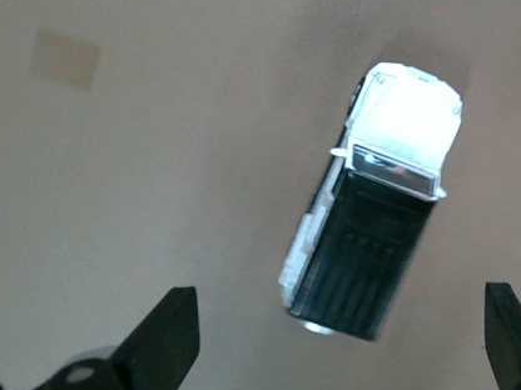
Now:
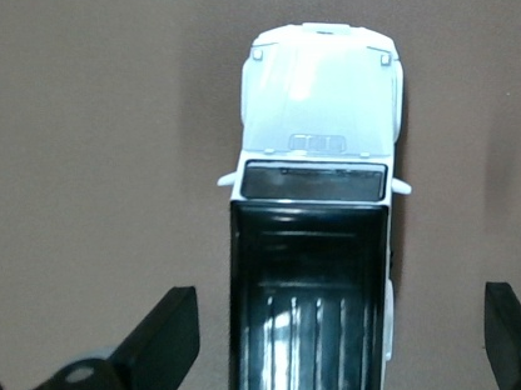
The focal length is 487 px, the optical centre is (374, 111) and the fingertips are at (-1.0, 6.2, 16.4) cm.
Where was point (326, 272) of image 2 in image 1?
[389, 227]
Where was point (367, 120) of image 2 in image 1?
[432, 145]
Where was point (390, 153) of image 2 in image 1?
[439, 168]
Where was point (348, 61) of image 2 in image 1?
[433, 104]
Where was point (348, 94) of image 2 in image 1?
[427, 124]
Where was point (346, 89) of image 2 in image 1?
[426, 121]
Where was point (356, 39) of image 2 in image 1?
[441, 91]
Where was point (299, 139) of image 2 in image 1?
[388, 142]
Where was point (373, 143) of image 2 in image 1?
[431, 159]
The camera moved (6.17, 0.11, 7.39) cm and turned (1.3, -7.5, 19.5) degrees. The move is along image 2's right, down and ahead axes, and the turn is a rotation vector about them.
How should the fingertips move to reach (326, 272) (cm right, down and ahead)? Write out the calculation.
Match in image 1: (389, 227)
Lens distortion: small
Corrected for the turn = (389, 227) rotated by (-1.3, 7.5, -19.5) degrees = (493, 218)
Shift in x = 493 - 326 = 167 px
Pixels from centre = 493 - 374 = 119 px
Depth = (focal length × move right - pixels from centre × move ahead) / shift = (487 × 6.17 - 119 × 7.39) / 167 = (3004.79 - 879.41) / 167 = 2125.38 / 167 = 12.7 cm
Right of the camera = (x - centre x) × depth / focal length = (326 - 374) × 12.7 / 487 = -1.3 cm
Down from the camera = (y - centre y) × depth / focal length = (272 - 111) × 12.7 / 487 = 4.2 cm
From the fingertips = (right, down, depth) - fingertips = (-1.3, 4.2, 12.7) - (-1.0, 6.2, 16.4) = (-0.3, -2.0, -3.7) cm
Is that point where the fingertips would close? no
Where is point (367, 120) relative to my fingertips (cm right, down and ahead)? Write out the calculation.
Match in image 1: (432, 145)
Lens distortion: small
Corrected for the turn = (432, 145) rotated by (-1.3, 7.5, -19.5) degrees = (507, 124)
Shift in x = 507 - 367 = 140 px
Pixels from centre = 507 - 374 = 133 px
Depth = (focal length × move right - pixels from centre × move ahead) / shift = (487 × 6.17 - 133 × 7.39) / 140 = (3004.79 - 982.87) / 140 = 2021.92 / 140 = 14.4 cm
Right of the camera = (x - centre x) × depth / focal length = (367 - 374) × 14.4 / 487 = -0.2 cm
Down from the camera = (y - centre y) × depth / focal length = (120 - 111) × 14.4 / 487 = 0.3 cm
From the fingertips = (right, down, depth) - fingertips = (-0.2, 0.3, 14.4) - (-1.0, 6.2, 16.4) = (0.8, -5.9, -2.0) cm
Is that point where the fingertips would close? no
